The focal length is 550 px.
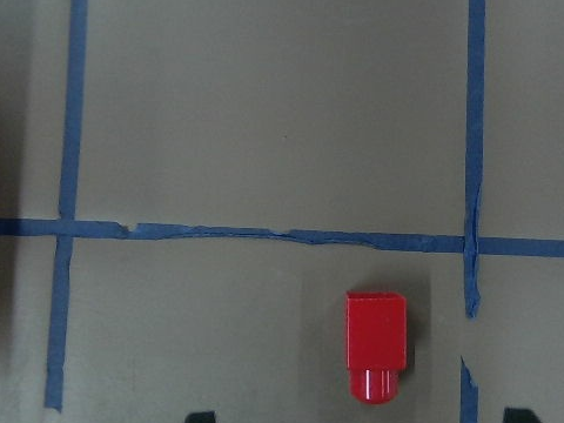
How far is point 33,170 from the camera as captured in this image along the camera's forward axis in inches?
13.03

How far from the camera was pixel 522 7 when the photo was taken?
0.32 m

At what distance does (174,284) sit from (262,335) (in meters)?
0.06

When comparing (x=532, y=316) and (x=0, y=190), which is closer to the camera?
(x=532, y=316)

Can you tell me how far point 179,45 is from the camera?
0.33m

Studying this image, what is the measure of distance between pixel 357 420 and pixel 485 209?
0.468 ft

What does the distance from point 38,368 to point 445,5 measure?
319 millimetres

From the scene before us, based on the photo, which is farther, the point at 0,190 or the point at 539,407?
the point at 0,190

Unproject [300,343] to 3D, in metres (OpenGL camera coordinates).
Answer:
(0.011, -0.077, -0.314)

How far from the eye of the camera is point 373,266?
314mm

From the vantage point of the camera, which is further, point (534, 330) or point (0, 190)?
point (0, 190)

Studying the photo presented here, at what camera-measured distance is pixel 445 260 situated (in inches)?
12.27

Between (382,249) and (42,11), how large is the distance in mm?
246

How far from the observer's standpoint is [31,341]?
1.061 feet

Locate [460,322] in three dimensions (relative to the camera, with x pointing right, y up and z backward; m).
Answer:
(0.103, -0.064, -0.308)

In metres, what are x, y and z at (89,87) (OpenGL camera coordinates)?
(-0.113, 0.073, -0.333)

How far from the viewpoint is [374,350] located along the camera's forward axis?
0.911 ft

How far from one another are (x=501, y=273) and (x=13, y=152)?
29.4cm

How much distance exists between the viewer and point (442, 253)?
312 mm

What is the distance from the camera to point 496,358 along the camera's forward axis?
305 mm
